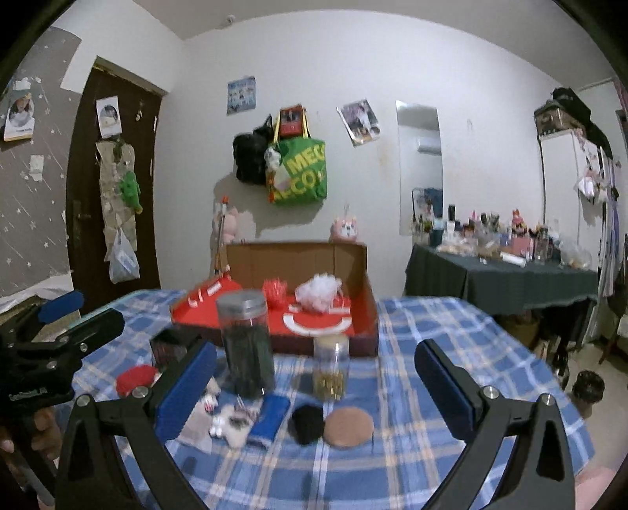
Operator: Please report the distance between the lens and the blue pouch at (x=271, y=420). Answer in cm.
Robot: About 20.9 centimeters.
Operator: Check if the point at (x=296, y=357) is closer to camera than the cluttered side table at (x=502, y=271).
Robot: Yes.
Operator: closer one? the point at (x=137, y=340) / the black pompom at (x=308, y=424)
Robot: The black pompom at (x=308, y=424).
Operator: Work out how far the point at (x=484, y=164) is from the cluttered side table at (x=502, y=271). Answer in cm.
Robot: About 97.7 centimeters.
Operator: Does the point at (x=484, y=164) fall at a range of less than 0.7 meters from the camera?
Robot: No.
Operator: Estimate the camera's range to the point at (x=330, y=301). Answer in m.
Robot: About 0.503 meters.
